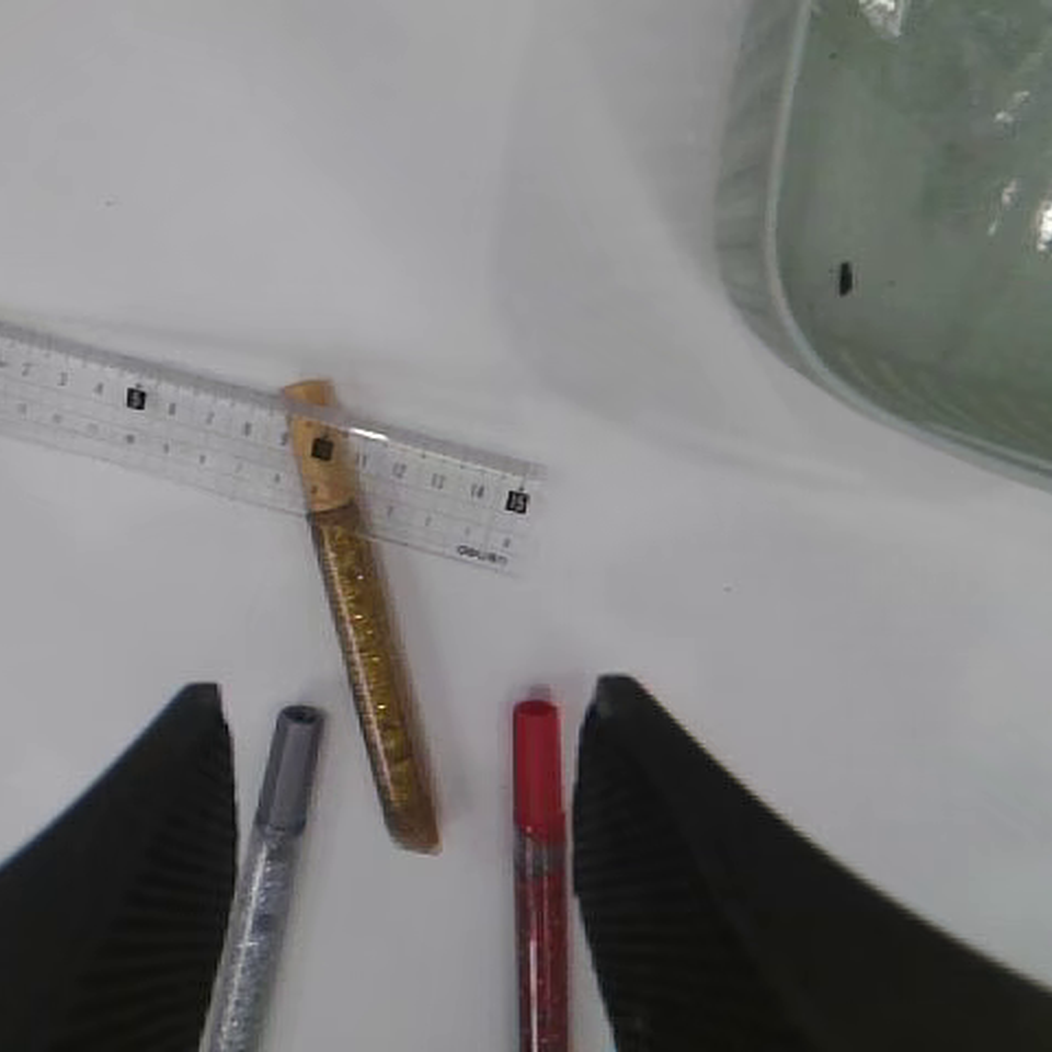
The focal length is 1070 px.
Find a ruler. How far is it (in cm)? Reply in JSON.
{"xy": [235, 439], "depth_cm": 27.8}
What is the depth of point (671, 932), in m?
0.085
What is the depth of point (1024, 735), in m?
0.282
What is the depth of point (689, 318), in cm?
26.8
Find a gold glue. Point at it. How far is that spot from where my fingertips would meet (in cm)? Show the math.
Where the fingertips would meet: pixel (402, 710), depth ≈ 12.1 cm
Gold glue: pixel (367, 636), depth ≈ 27.5 cm
Ahead = object depth - fingertip depth = 27.5 - 12.1 = 15.4 cm
Right of the fingertips ≈ -1.1 cm
Down from the fingertips ≈ 1.3 cm
Total distance = √(ahead² + right² + down²) = √(15.4² + (-1.1)² + 1.3²) = 15.5 cm
